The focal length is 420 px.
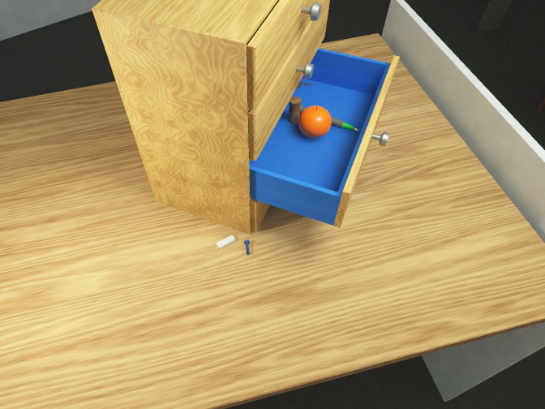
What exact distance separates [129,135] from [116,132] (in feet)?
0.120

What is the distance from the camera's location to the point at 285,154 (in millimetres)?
844

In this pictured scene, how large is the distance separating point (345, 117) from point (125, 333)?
24.40 inches

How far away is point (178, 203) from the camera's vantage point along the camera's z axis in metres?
0.880

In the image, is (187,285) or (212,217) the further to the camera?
(212,217)

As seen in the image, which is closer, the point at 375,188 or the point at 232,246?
the point at 232,246

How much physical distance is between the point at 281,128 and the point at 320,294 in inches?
13.72

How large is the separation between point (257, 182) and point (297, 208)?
0.086m

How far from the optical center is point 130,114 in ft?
2.299

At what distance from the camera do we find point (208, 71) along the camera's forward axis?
22.27 inches

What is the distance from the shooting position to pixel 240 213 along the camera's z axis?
816 mm

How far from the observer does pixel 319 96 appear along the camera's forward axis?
0.948 metres

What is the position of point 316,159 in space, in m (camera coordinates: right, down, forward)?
(0.087, -0.089, 0.838)

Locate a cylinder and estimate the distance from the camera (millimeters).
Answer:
(294, 109), 864 millimeters

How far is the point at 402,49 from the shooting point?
48.74 inches

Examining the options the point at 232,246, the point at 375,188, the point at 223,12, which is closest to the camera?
the point at 223,12

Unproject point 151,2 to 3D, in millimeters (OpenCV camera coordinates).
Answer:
(-168, -280, 566)

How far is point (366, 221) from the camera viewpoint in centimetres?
89.7
